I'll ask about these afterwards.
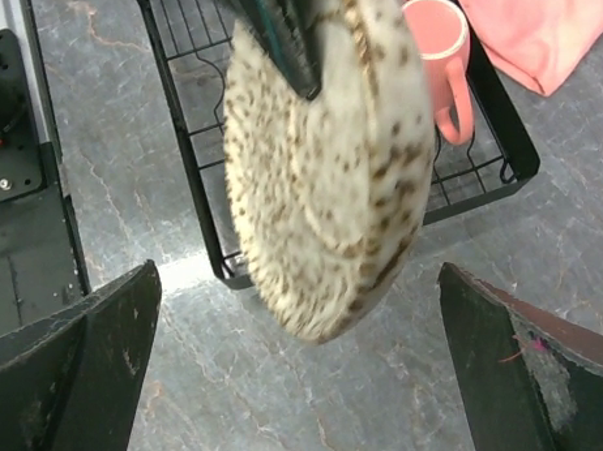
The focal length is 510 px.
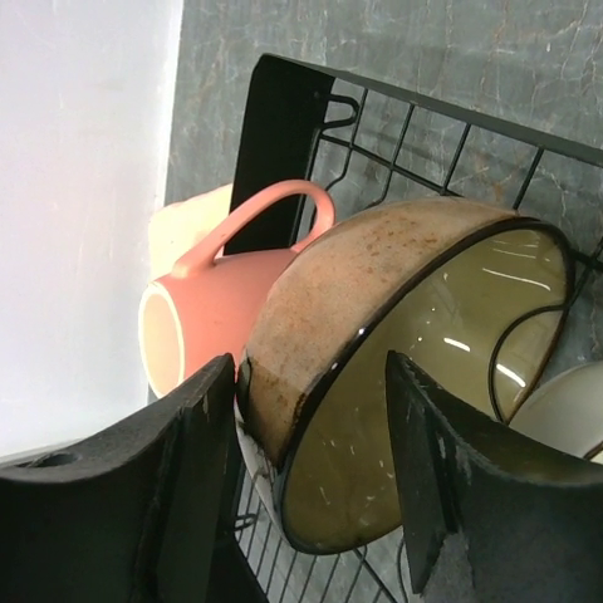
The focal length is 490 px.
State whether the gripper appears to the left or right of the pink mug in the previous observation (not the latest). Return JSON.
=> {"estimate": "left"}
